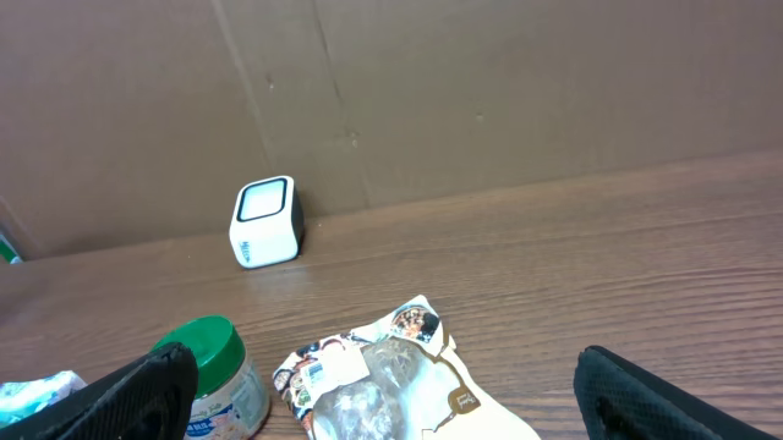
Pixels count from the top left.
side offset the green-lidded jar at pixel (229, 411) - Left: 4.5 inches.
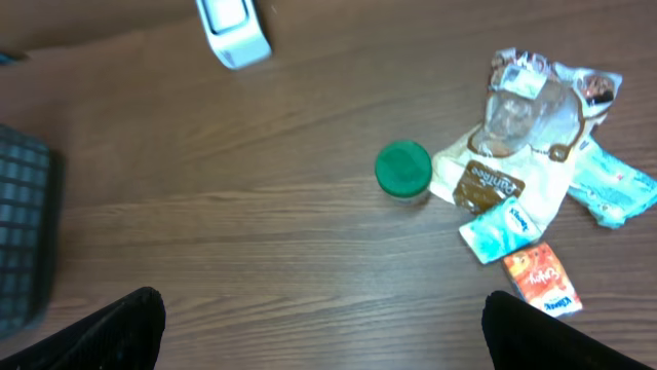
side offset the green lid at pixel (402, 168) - Right: 3.4 inches.
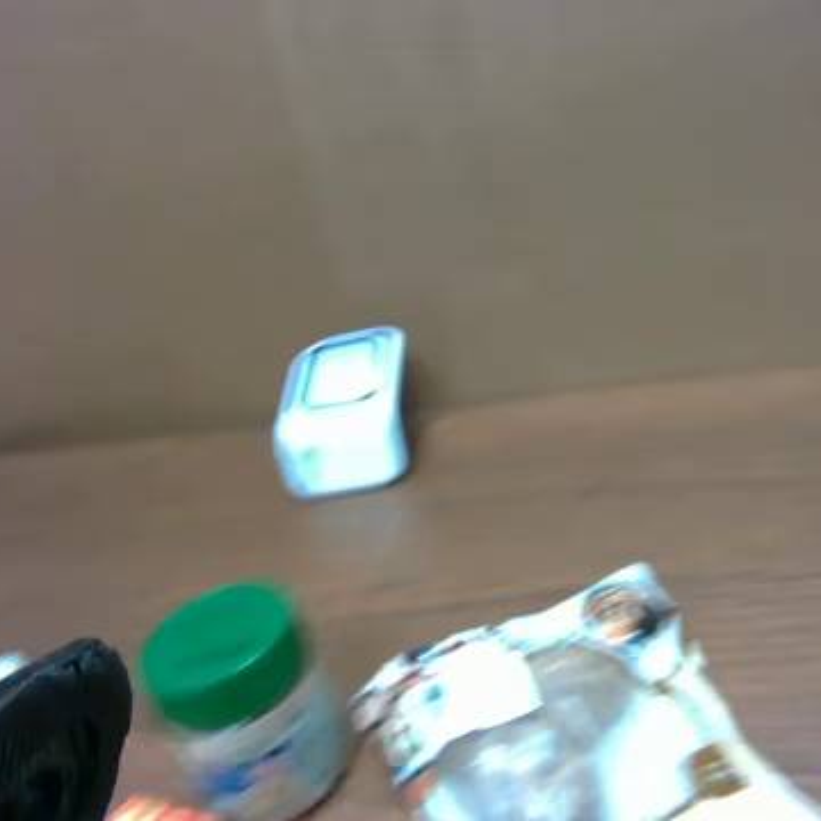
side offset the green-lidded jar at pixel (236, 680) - Left: 3.7 inches.
